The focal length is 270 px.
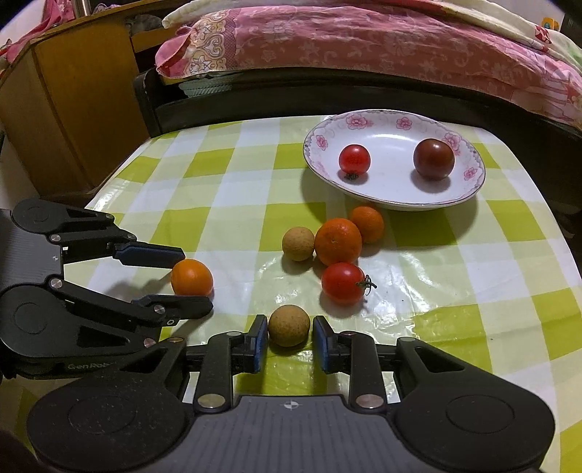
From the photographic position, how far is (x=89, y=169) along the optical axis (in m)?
0.566

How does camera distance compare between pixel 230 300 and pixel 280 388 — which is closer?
pixel 280 388

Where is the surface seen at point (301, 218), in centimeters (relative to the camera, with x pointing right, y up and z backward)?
(0.6, 3.2, -23.2)

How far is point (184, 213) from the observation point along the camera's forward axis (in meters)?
0.251

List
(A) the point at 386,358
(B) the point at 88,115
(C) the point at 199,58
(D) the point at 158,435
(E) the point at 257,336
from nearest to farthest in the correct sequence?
1. (D) the point at 158,435
2. (A) the point at 386,358
3. (E) the point at 257,336
4. (C) the point at 199,58
5. (B) the point at 88,115

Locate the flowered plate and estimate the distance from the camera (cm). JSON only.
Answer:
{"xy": [394, 203], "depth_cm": 18.1}

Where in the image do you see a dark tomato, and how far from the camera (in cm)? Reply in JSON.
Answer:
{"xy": [434, 159], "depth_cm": 21.1}

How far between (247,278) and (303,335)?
7.1cm

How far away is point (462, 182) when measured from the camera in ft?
0.700

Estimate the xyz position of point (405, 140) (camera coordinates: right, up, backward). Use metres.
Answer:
(0.131, 0.134, -0.275)

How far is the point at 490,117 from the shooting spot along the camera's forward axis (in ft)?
0.896

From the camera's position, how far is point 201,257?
0.215 m

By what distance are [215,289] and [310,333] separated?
0.080 meters

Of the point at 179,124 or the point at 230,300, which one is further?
the point at 179,124

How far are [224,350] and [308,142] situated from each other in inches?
8.82

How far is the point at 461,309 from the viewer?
158mm

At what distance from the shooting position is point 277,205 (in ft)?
0.806

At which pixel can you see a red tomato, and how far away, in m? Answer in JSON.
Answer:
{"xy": [354, 158], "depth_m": 0.231}

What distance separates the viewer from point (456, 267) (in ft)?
0.587

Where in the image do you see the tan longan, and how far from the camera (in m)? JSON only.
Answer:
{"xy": [288, 325], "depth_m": 0.140}

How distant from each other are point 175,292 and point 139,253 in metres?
0.038

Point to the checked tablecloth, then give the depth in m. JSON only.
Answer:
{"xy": [226, 189], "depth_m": 0.268}
